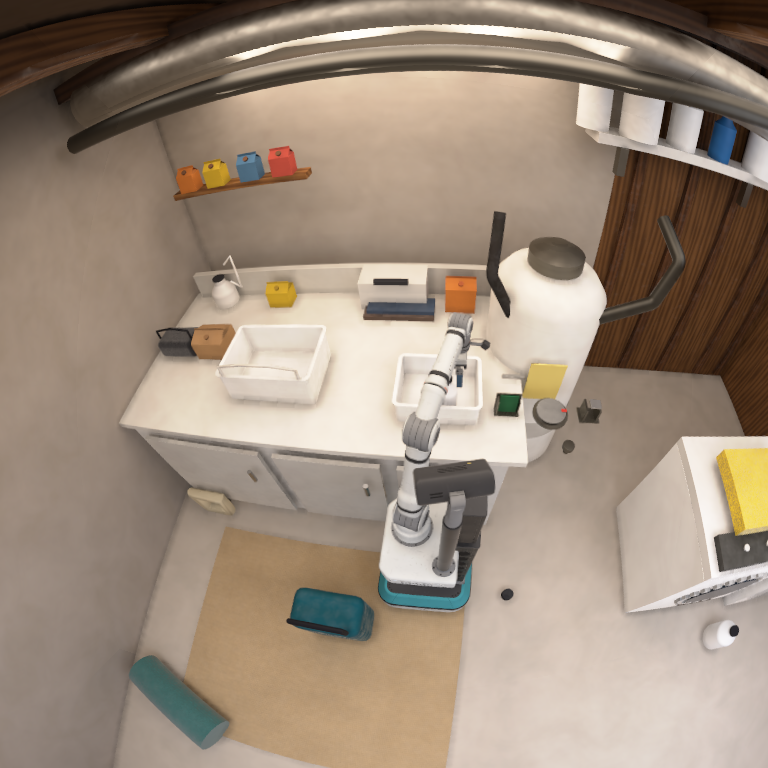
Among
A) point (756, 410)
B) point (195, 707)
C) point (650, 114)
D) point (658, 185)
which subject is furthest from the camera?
point (756, 410)

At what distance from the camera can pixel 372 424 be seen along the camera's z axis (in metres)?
1.830

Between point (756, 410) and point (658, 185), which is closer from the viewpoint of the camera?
point (658, 185)

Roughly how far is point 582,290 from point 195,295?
2599 mm

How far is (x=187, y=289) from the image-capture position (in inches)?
101.90

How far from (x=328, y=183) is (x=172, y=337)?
1.379 metres

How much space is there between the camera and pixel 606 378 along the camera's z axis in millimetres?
2996

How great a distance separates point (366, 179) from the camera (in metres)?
2.170

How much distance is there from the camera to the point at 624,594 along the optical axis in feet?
6.191

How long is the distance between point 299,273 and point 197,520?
1.897 meters

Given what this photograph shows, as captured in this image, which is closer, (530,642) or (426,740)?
(426,740)

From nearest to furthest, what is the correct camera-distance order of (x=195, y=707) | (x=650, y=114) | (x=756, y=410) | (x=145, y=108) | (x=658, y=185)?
(x=145, y=108), (x=650, y=114), (x=195, y=707), (x=658, y=185), (x=756, y=410)

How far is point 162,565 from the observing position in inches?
90.17

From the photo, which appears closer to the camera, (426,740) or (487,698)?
(426,740)

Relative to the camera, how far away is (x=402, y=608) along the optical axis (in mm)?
2046

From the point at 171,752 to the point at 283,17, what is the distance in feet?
12.390

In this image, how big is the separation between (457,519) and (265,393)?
132.0 centimetres

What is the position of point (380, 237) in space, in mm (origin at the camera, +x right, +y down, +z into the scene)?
(-23, -976, 2487)

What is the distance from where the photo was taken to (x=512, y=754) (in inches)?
54.72

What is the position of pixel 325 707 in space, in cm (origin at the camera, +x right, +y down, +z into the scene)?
(-33.2, 183.4, 167.2)

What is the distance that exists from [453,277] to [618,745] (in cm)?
301.2

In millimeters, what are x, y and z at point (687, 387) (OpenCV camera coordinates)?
(2768, 32, 2827)

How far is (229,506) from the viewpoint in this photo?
2.465 m
